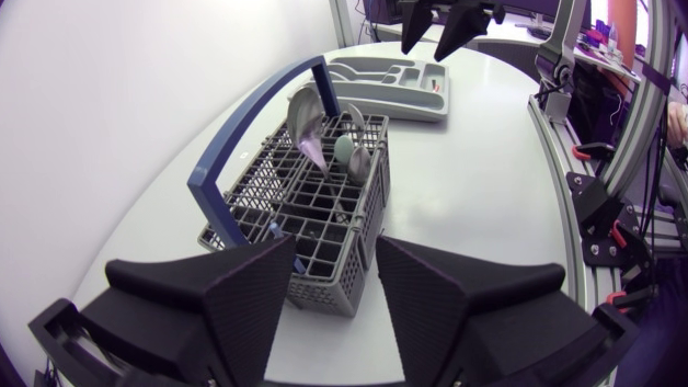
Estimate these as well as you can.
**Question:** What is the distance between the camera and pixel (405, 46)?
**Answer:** 27.0 cm.

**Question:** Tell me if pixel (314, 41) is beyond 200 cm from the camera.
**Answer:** Nope.

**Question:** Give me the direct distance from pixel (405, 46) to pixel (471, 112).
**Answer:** 29.0 cm.

